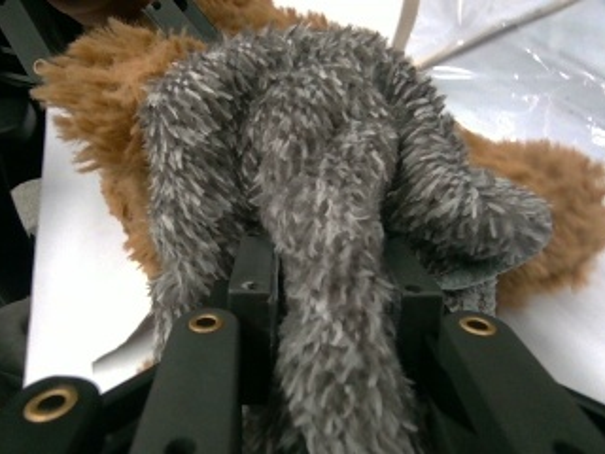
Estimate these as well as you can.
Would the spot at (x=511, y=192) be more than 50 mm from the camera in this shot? Yes
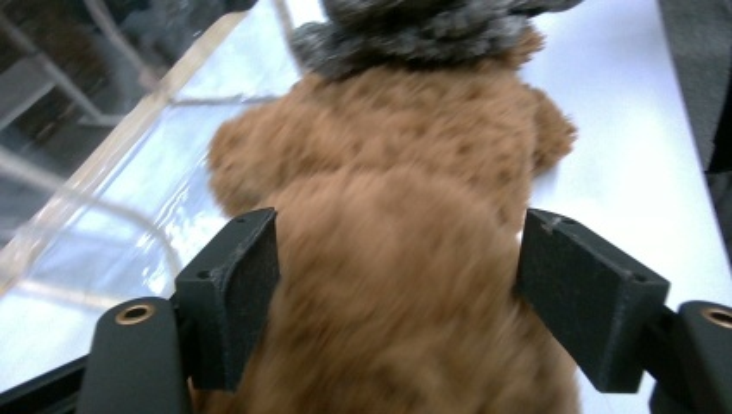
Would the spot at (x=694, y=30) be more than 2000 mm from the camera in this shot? No
